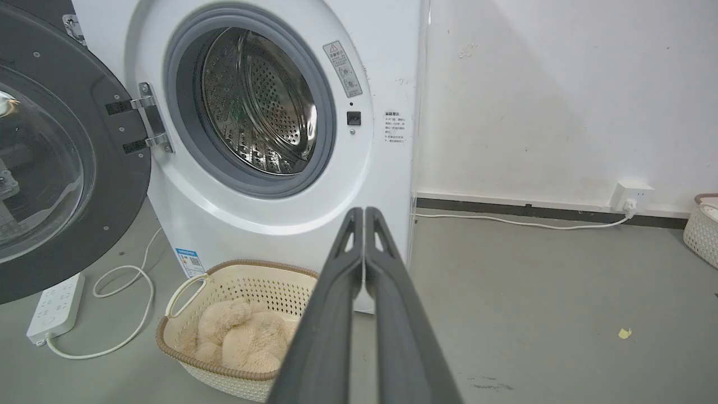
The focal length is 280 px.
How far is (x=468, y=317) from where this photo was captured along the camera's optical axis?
0.663 metres

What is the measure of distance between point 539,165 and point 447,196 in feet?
1.015

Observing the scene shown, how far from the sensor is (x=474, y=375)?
545 millimetres

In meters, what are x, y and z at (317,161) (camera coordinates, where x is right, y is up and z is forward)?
(-0.071, 0.067, 0.492)

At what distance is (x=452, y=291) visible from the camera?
73.2 cm

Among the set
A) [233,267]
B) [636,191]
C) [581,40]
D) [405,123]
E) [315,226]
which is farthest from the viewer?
[636,191]

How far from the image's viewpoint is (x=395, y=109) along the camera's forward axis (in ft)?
1.309

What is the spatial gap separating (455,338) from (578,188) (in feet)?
2.244

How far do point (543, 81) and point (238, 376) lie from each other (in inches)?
39.75

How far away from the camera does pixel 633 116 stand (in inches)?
30.09

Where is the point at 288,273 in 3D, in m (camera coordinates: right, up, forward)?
(-0.157, -0.169, 0.622)

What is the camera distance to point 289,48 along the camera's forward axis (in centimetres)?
40.8

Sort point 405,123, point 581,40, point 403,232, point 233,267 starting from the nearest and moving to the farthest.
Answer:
point 405,123 < point 403,232 < point 233,267 < point 581,40

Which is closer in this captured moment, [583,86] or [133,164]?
[133,164]

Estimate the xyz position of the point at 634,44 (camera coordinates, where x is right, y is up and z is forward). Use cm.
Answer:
(72.7, 40.4, 68.3)

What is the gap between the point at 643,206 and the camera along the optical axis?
0.840 metres

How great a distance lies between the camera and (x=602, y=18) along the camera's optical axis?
67.5 centimetres

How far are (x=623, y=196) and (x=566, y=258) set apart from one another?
294mm

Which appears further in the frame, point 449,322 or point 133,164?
point 449,322

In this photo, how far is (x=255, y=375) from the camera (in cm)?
41.5

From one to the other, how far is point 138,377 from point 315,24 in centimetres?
76.6

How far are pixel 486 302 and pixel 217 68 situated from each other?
834mm
